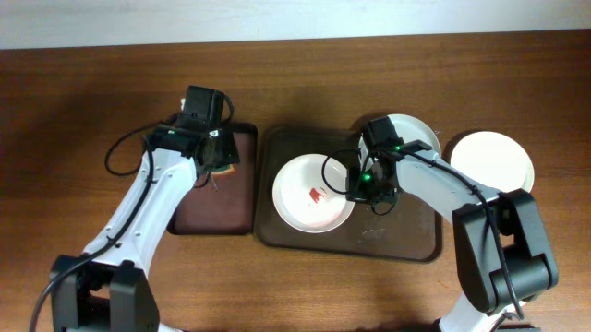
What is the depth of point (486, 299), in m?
0.473
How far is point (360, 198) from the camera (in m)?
0.834
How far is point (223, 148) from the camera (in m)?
0.759
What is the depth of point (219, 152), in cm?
71.5
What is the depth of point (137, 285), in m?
0.414
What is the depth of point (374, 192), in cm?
81.2
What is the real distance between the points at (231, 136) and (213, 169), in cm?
6.6
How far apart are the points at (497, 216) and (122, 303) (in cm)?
43.3
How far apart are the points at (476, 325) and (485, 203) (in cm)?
18.6
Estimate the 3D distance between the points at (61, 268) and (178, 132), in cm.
23.2
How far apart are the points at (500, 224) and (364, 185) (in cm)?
33.2
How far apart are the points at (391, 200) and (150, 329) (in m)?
0.531
